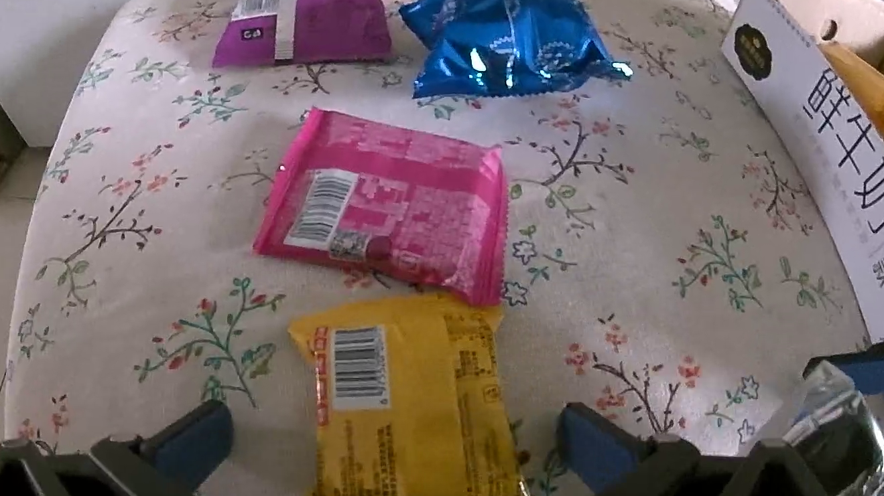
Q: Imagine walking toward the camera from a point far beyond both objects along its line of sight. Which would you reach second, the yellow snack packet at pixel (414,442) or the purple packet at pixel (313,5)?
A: the yellow snack packet
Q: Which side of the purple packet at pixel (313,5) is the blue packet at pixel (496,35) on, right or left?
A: right
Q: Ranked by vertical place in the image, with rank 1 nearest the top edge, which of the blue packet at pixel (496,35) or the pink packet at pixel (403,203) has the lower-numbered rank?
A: the blue packet
